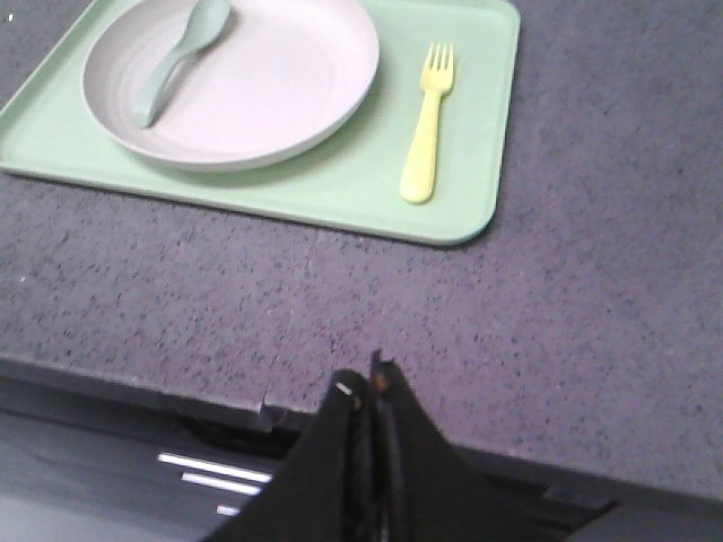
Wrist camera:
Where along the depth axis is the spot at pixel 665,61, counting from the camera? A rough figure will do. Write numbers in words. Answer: Forty-five centimetres
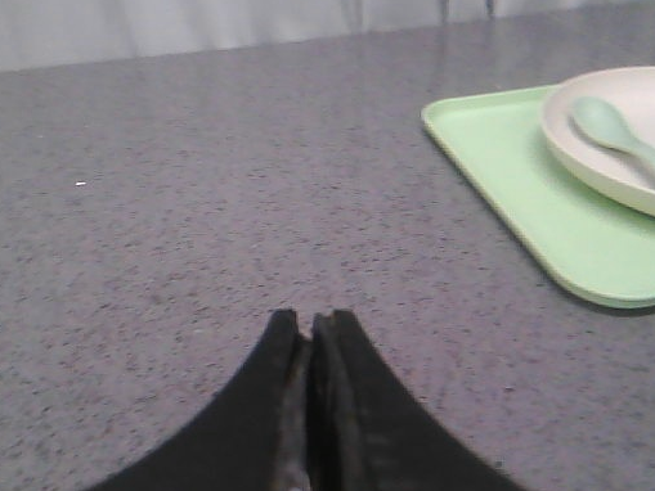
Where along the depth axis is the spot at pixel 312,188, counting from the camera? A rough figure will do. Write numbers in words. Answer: Forty-five centimetres
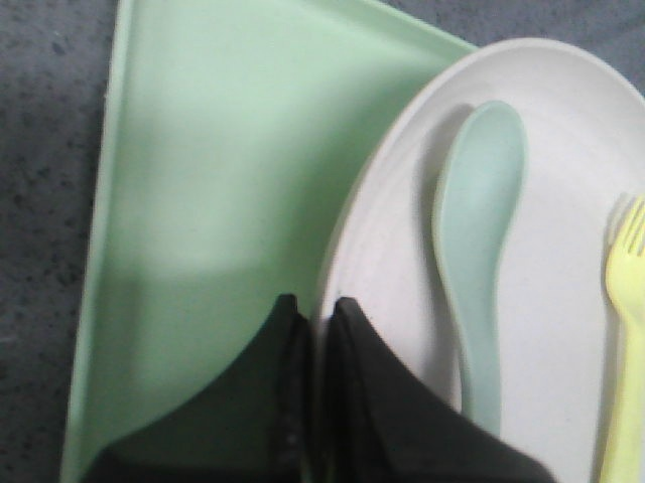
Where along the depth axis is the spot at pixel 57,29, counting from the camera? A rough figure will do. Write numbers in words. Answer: Thirteen centimetres
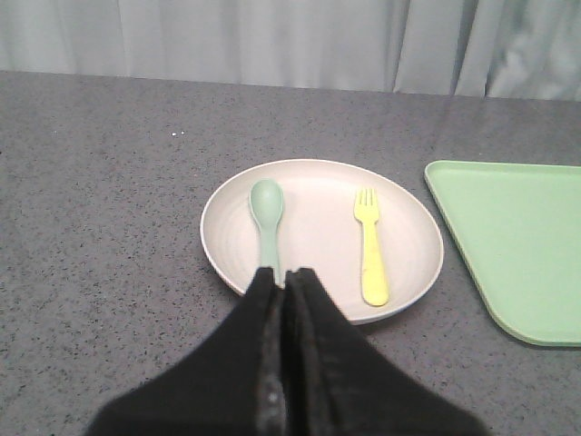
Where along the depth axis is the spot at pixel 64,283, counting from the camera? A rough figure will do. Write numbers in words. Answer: Thirty-eight centimetres
